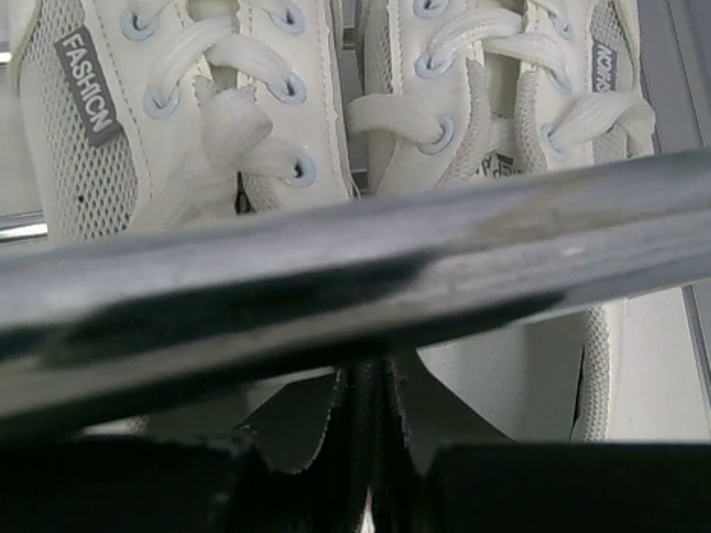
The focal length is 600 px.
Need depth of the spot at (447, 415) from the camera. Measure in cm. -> 9 centimetres
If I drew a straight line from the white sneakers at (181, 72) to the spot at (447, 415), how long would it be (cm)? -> 9 centimetres
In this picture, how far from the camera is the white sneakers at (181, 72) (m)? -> 0.13 metres
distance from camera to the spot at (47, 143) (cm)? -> 13 centimetres
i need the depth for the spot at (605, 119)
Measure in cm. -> 14 centimetres
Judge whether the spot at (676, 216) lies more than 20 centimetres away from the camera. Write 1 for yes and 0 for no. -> 0
